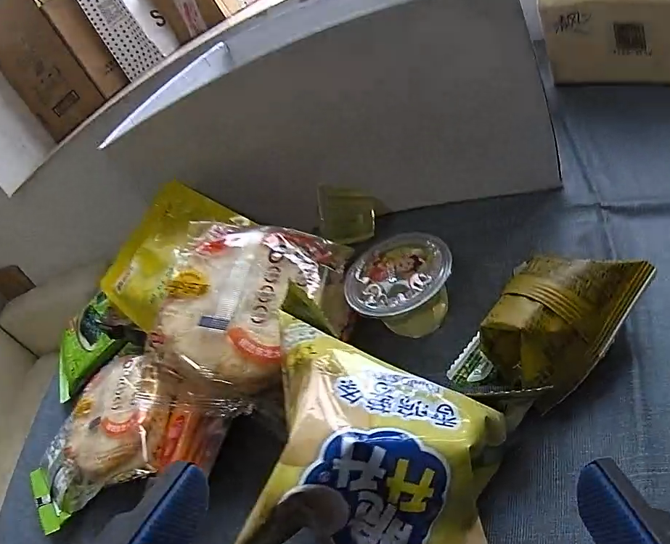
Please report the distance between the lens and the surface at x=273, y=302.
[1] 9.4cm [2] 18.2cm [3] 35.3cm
2
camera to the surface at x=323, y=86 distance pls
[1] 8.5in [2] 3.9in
1
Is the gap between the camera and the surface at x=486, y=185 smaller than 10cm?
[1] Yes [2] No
2
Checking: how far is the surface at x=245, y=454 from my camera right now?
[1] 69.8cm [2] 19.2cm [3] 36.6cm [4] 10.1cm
2
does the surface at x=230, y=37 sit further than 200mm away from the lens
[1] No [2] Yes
2
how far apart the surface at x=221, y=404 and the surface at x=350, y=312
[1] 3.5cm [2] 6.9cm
2
